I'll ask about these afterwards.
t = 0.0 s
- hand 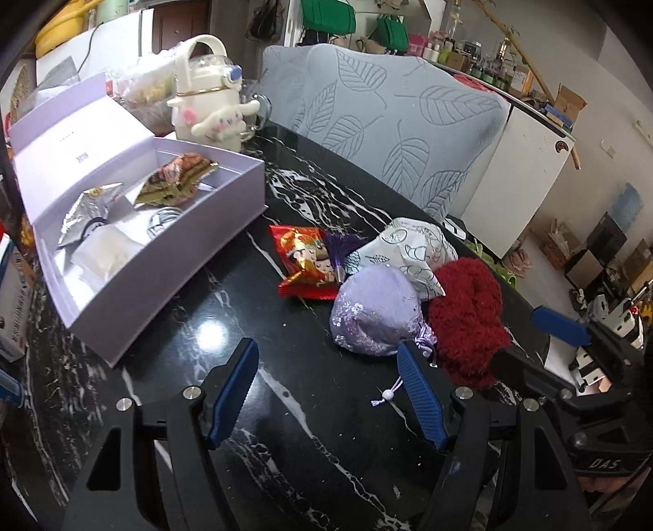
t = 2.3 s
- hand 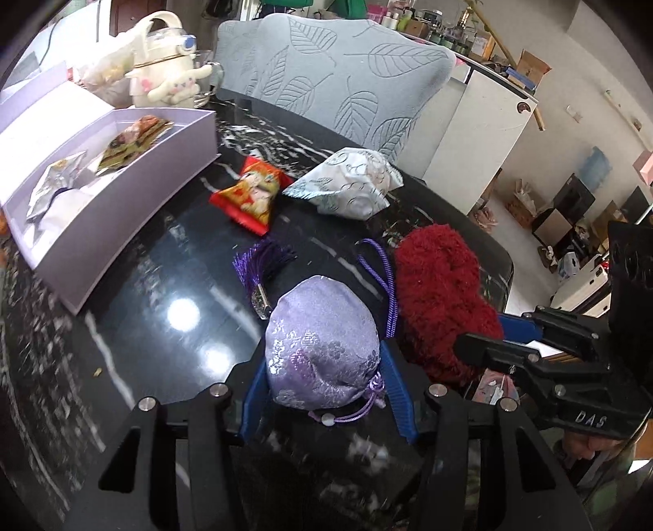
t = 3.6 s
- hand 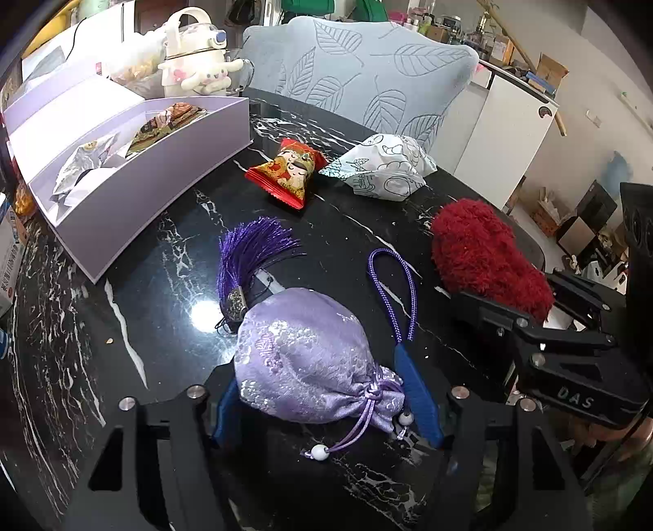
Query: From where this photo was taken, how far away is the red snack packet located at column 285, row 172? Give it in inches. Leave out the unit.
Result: 6.9
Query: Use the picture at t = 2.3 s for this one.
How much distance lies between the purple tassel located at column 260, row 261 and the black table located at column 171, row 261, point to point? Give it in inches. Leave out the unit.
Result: 2.9
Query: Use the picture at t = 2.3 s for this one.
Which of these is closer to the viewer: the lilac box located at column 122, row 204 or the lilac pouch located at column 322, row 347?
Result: lilac pouch
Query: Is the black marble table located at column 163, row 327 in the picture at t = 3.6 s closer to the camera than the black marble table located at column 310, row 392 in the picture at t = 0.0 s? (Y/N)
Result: Y.
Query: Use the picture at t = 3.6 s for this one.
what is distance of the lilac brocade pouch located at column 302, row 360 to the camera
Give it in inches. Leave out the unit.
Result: 3.4
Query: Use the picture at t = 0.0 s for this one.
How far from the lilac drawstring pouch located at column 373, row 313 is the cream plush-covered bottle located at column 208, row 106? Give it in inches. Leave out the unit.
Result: 11.4
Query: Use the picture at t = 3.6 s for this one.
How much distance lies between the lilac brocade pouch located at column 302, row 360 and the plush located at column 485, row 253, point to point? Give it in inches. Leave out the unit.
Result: 4.6
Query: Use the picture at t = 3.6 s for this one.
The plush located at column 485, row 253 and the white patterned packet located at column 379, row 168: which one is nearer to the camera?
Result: plush
